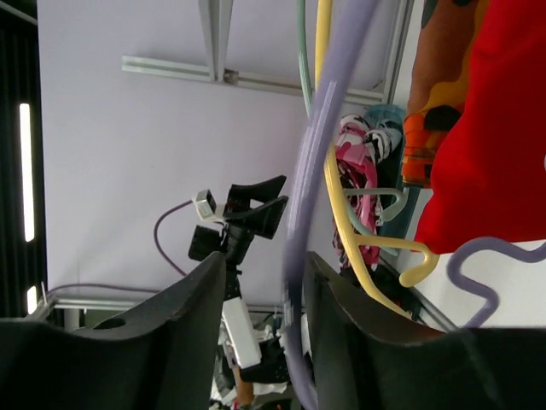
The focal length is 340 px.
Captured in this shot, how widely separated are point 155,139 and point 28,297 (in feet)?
9.24

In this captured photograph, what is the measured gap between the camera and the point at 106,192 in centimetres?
94.2

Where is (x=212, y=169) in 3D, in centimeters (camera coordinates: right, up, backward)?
(-17.3, 11.0, -96.5)

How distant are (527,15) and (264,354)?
766 mm

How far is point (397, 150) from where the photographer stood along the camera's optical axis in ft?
2.39

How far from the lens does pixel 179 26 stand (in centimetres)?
83.7

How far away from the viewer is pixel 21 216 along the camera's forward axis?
8.569 ft

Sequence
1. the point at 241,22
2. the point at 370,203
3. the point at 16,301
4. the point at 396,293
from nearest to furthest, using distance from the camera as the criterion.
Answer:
the point at 370,203 → the point at 396,293 → the point at 241,22 → the point at 16,301

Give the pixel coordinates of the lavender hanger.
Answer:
(293, 248)

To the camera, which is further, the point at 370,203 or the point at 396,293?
the point at 396,293

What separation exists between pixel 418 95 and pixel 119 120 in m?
0.82

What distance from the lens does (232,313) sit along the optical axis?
738 millimetres

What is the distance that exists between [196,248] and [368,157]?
0.40 meters

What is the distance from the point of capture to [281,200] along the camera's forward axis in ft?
2.04

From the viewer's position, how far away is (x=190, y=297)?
0.292 feet

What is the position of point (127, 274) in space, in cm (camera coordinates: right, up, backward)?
(-44.9, -20.6, -102.6)

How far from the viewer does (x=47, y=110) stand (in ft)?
2.81

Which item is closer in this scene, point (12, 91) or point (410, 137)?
point (410, 137)
